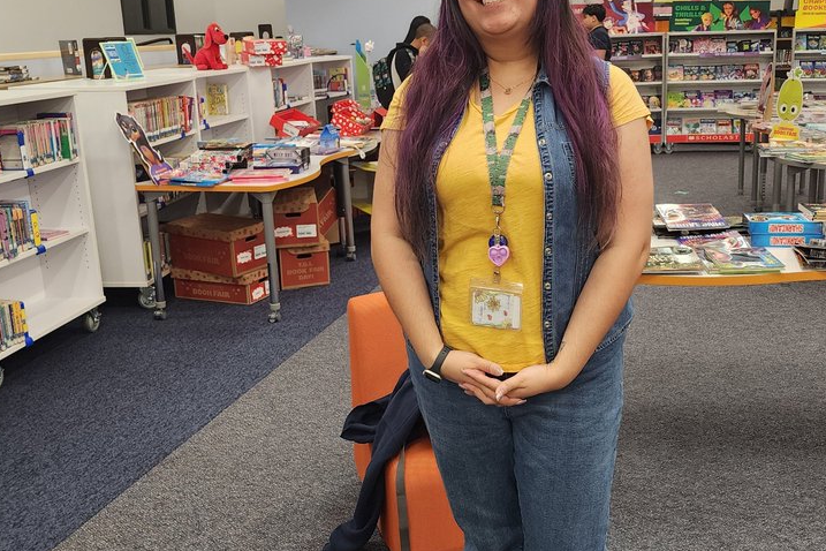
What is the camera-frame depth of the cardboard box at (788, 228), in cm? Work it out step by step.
Edges: (746, 231), (822, 229)
Physical size across the line of sight ~ 26.0 cm
Apparent size = sqrt((822 - 746)**2 + (231 - 229)**2) = 76 px
Focal length ~ 900 px
Distance = focal length * physical size / apparent size = 900 * 26.0 / 76 = 307.9 cm
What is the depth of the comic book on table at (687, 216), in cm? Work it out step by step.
Edges: (654, 220), (727, 220)
Physical size across the line of sight ~ 26.7 cm
Apparent size = 727 - 654 = 73 px
Distance = focal length * physical size / apparent size = 900 * 26.7 / 73 = 329.2 cm
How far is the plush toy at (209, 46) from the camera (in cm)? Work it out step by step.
Edges: (213, 22), (213, 70)
Physical size across the line of sight ~ 33.1 cm
Apparent size = 70 - 22 = 48 px
Distance = focal length * physical size / apparent size = 900 * 33.1 / 48 = 620.6 cm
